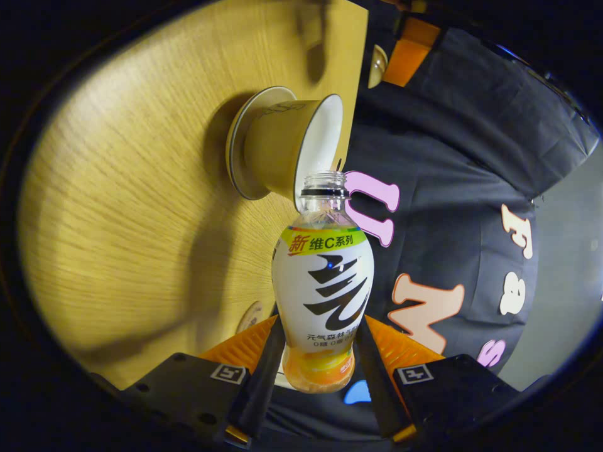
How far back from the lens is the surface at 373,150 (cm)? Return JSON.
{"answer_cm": 80.5}

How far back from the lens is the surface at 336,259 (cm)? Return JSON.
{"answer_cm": 8.3}

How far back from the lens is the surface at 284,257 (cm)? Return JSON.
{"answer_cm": 9.0}

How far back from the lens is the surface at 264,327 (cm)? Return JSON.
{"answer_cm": 11.6}

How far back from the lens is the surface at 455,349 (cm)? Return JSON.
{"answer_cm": 43.0}

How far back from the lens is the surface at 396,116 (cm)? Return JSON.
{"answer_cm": 77.1}

